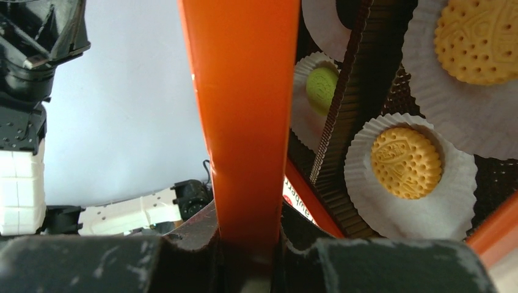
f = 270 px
### Relative to the photo, should the orange cookie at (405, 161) be pushed down or up so it arrives at the white connector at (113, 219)?
Down

### Would a person carrying the orange cookie over to the white connector have to move it toward the right or the left side of the photo?
Left

### Does the orange cookie measure wider than 10 centimeters? (yes/no)
No

### Measured from the camera, is the white connector farther or closer than the orange cookie?
Farther

